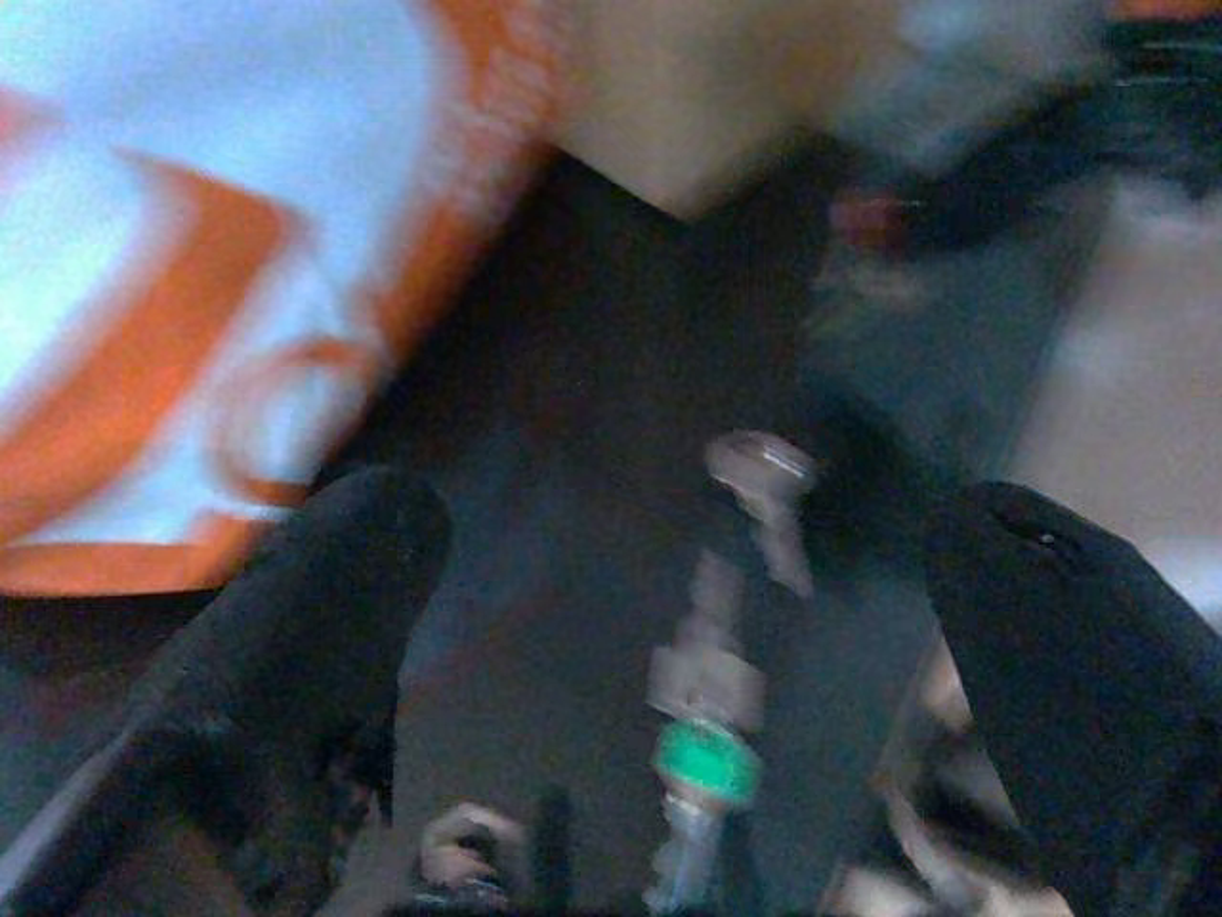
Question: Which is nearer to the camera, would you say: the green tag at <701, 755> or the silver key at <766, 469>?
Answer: the green tag

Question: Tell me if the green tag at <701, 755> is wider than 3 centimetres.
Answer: no

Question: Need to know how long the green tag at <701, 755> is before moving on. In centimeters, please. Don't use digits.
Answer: three centimetres

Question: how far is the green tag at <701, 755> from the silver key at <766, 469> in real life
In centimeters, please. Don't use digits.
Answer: ten centimetres

